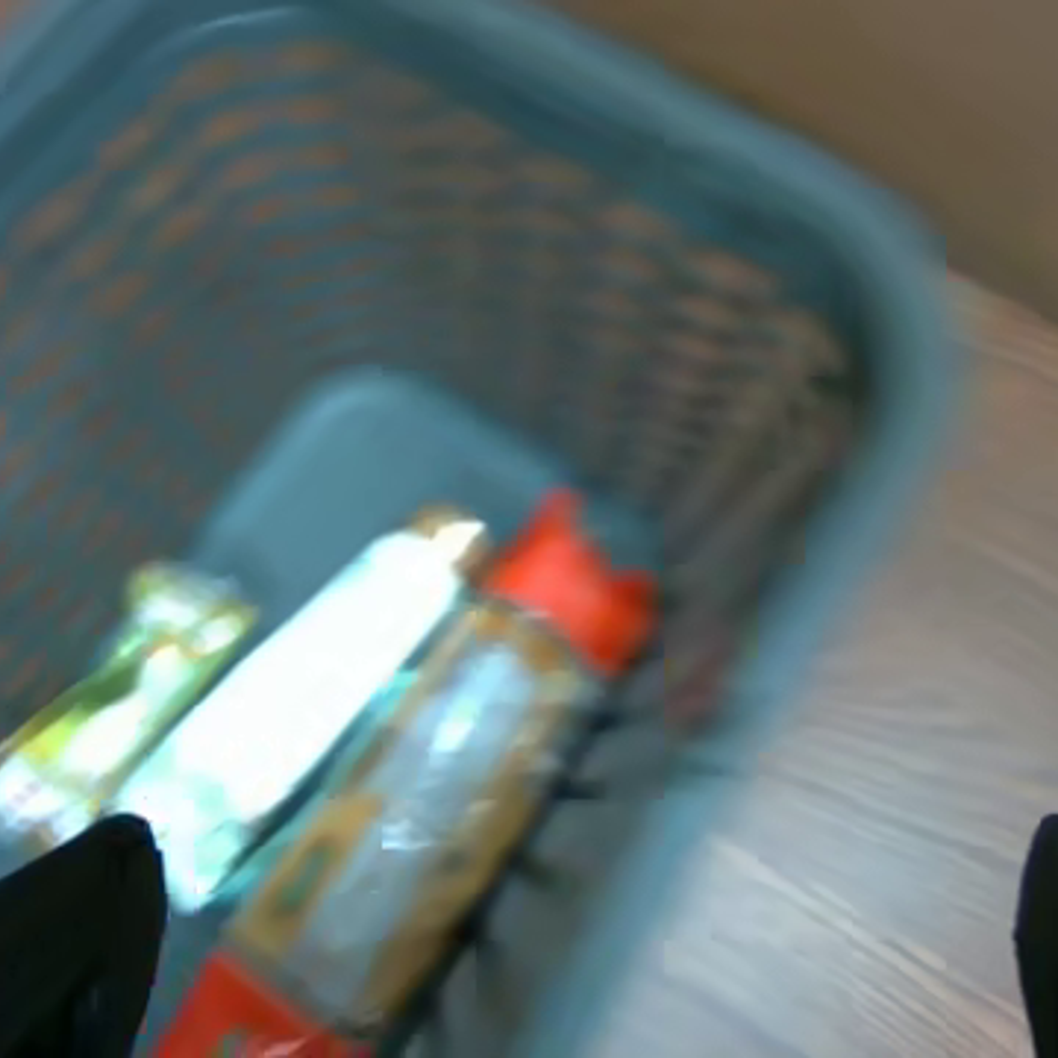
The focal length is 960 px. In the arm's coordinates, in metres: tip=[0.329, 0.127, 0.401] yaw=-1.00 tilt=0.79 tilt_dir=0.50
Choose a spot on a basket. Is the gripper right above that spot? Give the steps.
Basket: at (286, 265)
Going straight down, the gripper lands at: (514, 863)
Offset right in the picture ≈ -0.111 m
Offset up in the picture ≈ 0.253 m
Picture right, in the arm's axes = (cos(yaw), sin(yaw)) = (cos(-1.00), sin(-1.00)) = (0.540, -0.841)
Picture up, in the arm's axes = (-sin(yaw), cos(yaw)) = (0.841, 0.540)
Move = offset right × picture right + offset up × picture up = -0.111 × (0.540, -0.841) + 0.253 × (0.841, 0.540) = (0.153, 0.230) m
Target = tip + move = (0.329, 0.127) + (0.153, 0.230) = (0.482, 0.357) m
Length of the move = √(0.153² + 0.230²) = 0.276 m
Lined up (within 0.02 m)? 0.276 ≥ 0.02, so no
